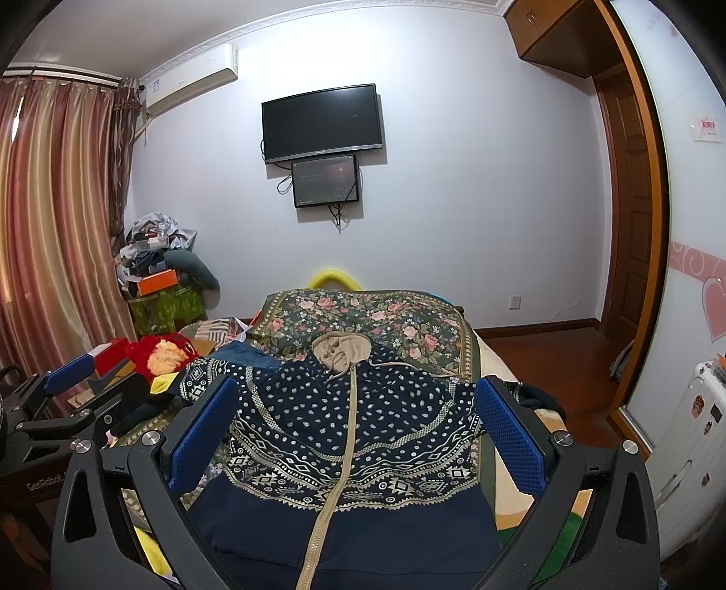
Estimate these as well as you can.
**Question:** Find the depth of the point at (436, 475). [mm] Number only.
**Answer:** 342

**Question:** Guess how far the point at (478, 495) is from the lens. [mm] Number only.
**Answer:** 285

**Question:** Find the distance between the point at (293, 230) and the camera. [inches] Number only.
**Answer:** 68.5

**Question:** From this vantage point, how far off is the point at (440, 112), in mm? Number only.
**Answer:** 1396

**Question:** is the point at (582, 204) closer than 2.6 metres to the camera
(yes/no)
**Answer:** Yes.

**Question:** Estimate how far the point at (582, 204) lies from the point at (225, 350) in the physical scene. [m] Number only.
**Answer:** 2.303

